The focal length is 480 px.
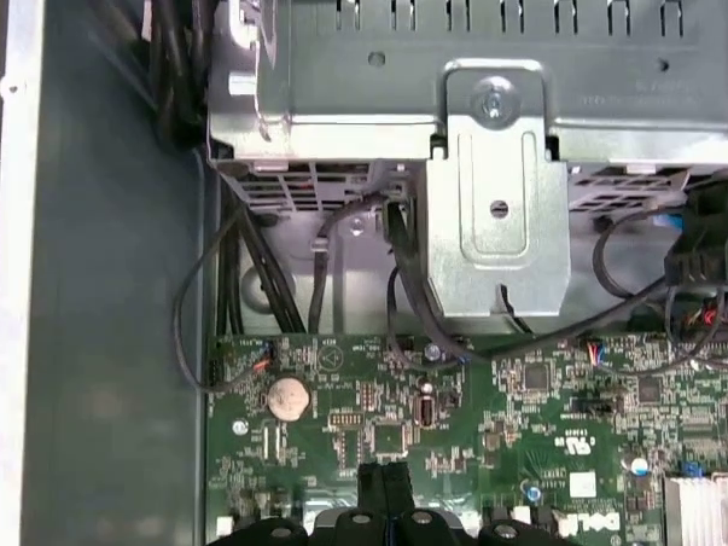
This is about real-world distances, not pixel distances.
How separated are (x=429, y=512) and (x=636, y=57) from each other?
16.3 cm

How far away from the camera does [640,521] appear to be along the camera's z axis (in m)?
0.24

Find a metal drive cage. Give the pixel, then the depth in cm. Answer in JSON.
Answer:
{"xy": [499, 169], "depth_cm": 16.3}

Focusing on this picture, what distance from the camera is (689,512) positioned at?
227 mm

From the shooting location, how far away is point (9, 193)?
92 millimetres

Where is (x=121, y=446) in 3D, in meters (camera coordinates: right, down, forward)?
(-0.075, 0.054, 0.144)

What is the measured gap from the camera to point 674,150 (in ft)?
0.56

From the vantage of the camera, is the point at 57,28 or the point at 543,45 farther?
the point at 543,45

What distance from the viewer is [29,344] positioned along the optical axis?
0.09 m

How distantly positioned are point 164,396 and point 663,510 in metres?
0.24

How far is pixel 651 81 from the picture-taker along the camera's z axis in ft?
0.55

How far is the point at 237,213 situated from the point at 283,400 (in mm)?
91

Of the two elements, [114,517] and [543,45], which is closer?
[114,517]

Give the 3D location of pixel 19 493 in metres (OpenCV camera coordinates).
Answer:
(-0.062, 0.040, 0.083)

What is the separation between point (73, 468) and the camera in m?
0.12

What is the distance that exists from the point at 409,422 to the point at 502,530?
0.13 m

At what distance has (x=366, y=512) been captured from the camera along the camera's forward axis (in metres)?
0.11
